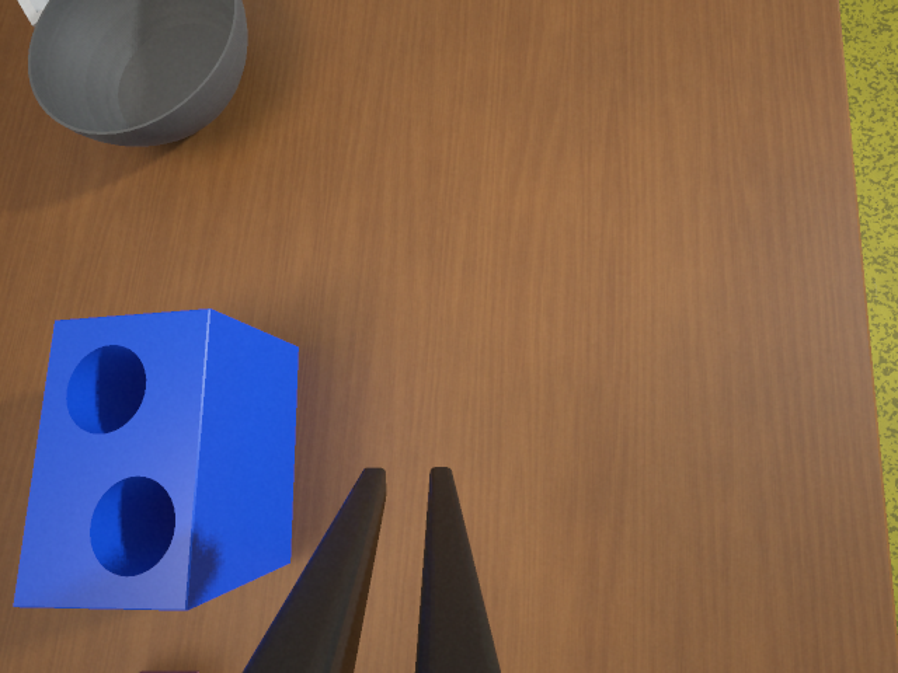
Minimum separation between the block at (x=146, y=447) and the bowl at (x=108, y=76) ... 97 millimetres
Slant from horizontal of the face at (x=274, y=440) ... 90 deg
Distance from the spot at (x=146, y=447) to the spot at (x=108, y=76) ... 233 millimetres
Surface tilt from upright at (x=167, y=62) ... 90 deg
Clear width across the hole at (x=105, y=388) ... 31 millimetres
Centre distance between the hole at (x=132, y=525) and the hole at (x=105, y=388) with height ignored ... 47 millimetres
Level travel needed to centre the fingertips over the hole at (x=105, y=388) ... 117 millimetres
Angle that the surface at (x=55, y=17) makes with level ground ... 81 deg
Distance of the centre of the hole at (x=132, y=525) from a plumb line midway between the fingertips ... 98 millimetres
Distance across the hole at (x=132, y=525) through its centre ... 31 millimetres
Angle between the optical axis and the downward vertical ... 15 deg
